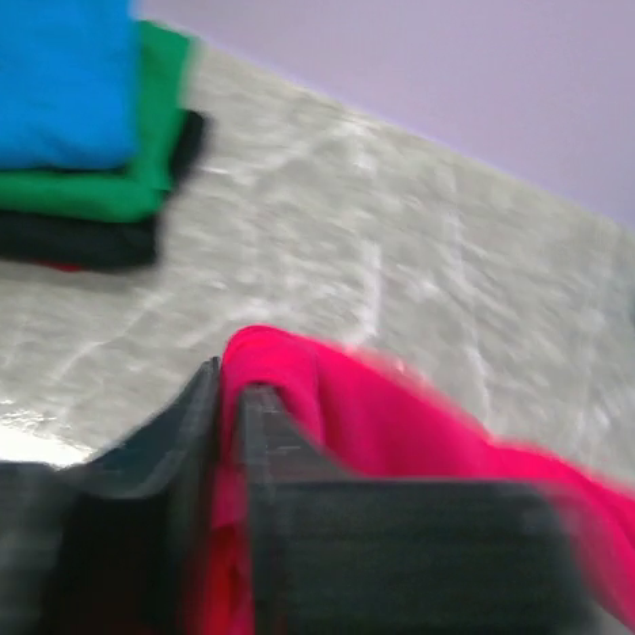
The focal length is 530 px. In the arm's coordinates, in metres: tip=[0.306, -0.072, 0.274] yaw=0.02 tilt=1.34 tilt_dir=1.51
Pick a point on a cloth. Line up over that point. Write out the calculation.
Cloth: at (79, 194)
Going straight down, the gripper lands at: (128, 489)
Offset right in the picture ≈ -0.063 m
Offset up in the picture ≈ 0.182 m
Picture right, in the arm's axes = (cos(yaw), sin(yaw)) = (cos(0.02), sin(0.02)) = (1.000, 0.020)
Picture up, in the arm's axes = (-sin(yaw), cos(yaw)) = (-0.020, 1.000)
Move = offset right × picture right + offset up × picture up = -0.063 × (1.000, 0.020) + 0.182 × (-0.020, 1.000) = (-0.067, 0.181) m
Target = tip + move = (0.306, -0.072) + (-0.067, 0.181) = (0.239, 0.109) m
Distance to move = √((-0.067)² + 0.181²) = 0.193 m
Already lined up (within 0.02 m)? 0.193 ≥ 0.02, so no
